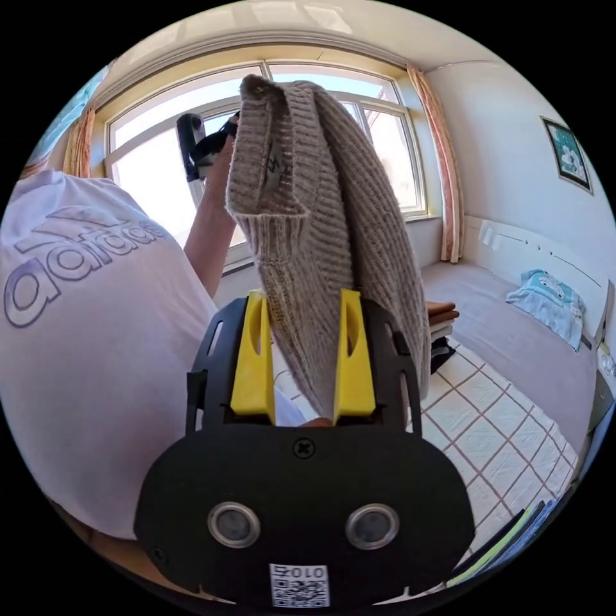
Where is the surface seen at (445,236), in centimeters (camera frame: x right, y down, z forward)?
(161.7, -90.9, 165.9)

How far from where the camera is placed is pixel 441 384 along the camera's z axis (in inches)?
27.10

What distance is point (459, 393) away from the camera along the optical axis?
606mm

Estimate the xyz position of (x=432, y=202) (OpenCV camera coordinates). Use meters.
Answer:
(1.552, -1.398, 1.691)

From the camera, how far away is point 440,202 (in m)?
1.588

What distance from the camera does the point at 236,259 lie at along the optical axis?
131.6 centimetres

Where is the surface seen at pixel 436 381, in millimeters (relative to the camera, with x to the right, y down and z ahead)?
(621, 344, 711)

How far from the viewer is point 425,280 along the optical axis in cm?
160.4

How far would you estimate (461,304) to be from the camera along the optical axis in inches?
45.93

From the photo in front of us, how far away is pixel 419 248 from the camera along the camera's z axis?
1732mm

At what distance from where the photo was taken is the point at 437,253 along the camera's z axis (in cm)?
184.9

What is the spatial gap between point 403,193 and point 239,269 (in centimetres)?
206.1

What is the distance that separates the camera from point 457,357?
30.42 inches
